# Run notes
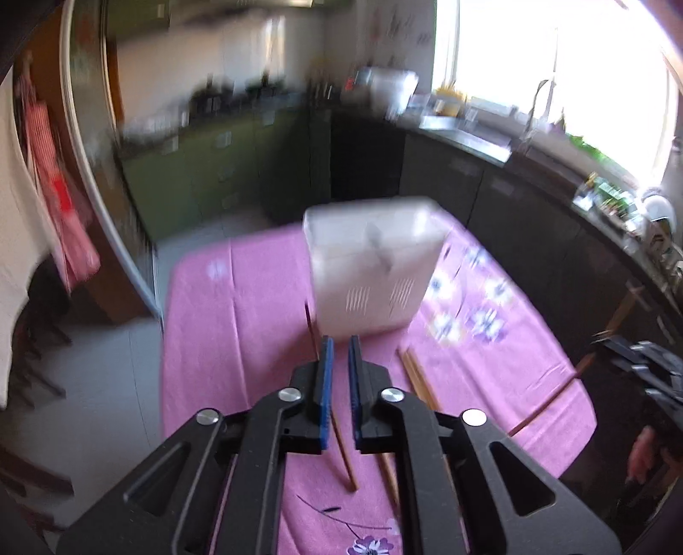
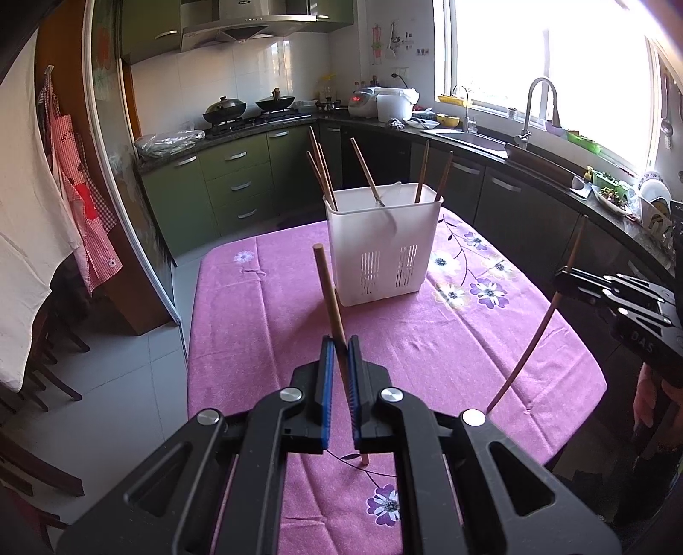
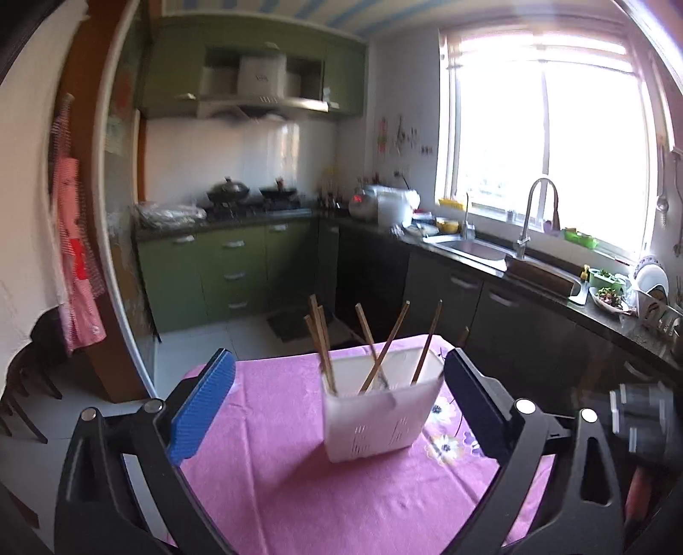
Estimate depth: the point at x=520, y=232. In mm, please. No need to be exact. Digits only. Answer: 1184
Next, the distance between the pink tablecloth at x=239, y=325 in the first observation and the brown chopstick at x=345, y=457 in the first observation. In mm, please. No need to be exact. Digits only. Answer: 231
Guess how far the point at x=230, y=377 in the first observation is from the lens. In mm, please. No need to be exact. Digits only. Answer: 300
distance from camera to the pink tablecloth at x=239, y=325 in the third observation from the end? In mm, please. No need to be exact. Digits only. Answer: 358
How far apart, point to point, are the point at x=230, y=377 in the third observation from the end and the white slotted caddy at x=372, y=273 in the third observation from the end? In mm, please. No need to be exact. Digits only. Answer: 219
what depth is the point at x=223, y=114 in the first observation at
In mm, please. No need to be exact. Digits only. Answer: 1312
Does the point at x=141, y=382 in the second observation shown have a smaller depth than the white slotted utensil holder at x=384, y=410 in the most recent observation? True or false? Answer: false
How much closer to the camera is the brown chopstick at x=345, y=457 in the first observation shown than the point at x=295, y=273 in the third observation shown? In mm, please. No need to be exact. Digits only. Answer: 1717
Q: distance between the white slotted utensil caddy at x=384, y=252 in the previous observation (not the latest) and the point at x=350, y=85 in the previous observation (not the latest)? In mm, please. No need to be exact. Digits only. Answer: 2170
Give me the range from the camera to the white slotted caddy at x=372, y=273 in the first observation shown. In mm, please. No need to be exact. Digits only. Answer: 261
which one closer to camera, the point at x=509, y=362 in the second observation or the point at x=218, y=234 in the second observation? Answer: point at x=509, y=362 in the second observation
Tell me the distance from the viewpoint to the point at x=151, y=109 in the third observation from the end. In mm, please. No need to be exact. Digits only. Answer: 1236
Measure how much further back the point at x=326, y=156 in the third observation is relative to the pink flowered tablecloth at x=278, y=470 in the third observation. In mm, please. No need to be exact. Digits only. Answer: 2052
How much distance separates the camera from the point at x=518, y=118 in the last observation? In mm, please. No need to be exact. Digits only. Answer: 1086
